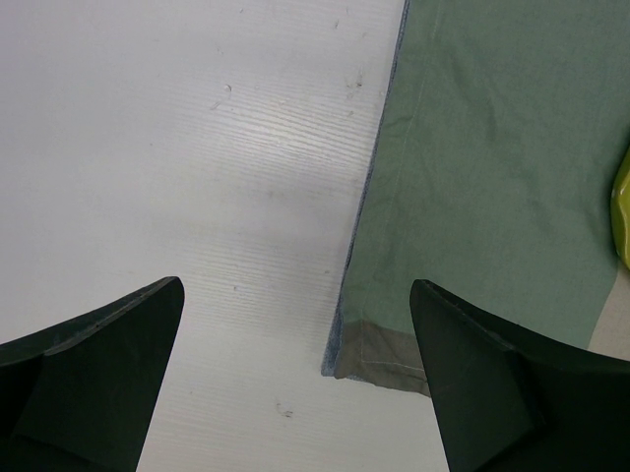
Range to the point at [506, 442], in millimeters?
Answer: Its depth is about 77 millimeters.
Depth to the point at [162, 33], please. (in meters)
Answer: That's 0.27 meters.
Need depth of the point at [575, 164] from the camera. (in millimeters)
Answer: It's about 287 millimeters away.
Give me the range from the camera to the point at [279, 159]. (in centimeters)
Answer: 29 centimeters from the camera.
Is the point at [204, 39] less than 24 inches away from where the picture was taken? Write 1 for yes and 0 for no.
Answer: 1
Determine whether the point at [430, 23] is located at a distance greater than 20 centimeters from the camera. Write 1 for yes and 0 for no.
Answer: 1
